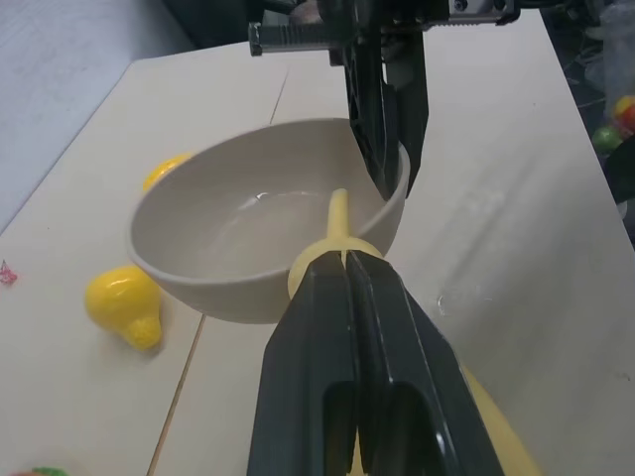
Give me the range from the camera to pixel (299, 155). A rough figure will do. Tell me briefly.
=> Around 22 cm.
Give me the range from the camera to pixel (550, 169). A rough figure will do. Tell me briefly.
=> Around 36 cm.
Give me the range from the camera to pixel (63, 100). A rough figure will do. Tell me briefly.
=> Around 68 cm.
